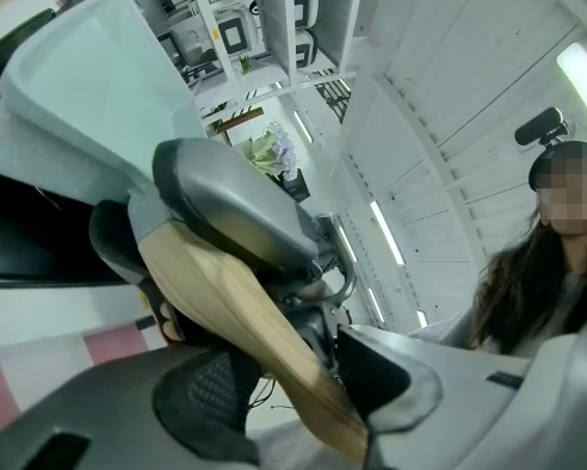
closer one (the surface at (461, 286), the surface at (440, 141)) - The surface at (440, 141).
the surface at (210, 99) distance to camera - 1.24m.
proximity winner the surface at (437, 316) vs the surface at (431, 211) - The surface at (431, 211).
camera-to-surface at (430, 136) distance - 1.71m.
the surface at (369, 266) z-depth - 4.90m.
